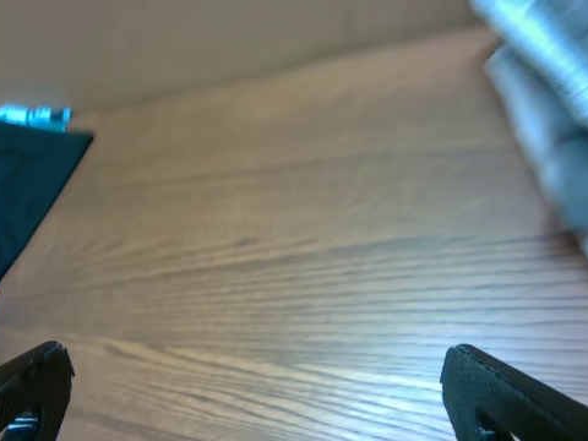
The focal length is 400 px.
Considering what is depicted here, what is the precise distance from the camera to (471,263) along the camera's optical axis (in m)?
0.34

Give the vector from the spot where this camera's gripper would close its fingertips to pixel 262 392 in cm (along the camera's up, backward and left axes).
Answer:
(-11.4, -24.8, 1.8)

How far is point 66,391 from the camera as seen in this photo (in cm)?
8.9

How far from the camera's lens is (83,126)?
0.65 meters

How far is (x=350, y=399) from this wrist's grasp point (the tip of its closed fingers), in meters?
0.25

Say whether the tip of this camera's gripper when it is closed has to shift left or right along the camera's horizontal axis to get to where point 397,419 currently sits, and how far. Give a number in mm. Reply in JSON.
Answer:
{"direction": "right", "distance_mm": 85}

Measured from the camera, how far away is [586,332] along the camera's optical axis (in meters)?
0.29

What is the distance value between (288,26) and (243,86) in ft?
0.34

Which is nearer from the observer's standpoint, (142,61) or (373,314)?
(373,314)

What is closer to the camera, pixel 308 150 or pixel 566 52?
pixel 566 52

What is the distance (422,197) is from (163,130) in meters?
0.38

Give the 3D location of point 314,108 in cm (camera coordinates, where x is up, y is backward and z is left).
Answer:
(13.5, -48.1, -2.3)

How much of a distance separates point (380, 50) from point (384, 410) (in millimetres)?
396

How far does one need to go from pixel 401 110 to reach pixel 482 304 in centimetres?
21.8

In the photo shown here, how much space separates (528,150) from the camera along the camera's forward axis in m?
0.36

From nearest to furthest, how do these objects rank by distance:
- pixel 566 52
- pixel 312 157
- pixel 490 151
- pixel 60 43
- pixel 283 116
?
pixel 566 52 < pixel 490 151 < pixel 312 157 < pixel 283 116 < pixel 60 43

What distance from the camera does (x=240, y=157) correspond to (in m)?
0.48

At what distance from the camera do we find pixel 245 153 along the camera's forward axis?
484 mm

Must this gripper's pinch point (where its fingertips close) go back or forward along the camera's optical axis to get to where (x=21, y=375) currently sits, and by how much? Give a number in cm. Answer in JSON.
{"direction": "back", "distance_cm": 2.4}

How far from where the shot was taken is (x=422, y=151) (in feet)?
1.33

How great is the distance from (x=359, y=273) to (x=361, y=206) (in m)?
0.07

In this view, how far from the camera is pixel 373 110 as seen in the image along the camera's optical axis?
1.475ft

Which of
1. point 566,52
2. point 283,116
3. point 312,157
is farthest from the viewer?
point 283,116

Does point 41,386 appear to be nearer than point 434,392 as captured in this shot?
Yes

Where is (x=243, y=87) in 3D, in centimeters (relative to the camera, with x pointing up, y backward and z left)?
(18.5, -54.7, 7.2)

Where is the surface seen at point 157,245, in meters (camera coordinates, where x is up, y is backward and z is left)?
(-0.030, -0.462, 0.164)

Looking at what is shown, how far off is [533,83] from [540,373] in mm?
240
